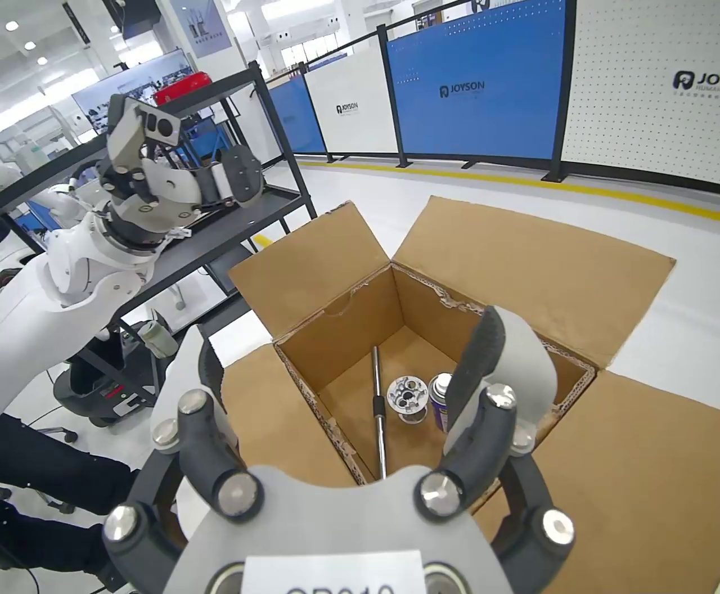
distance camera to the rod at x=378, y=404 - 44cm
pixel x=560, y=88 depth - 150cm
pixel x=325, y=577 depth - 5cm
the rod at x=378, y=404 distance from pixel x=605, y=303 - 32cm
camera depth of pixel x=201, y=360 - 10cm
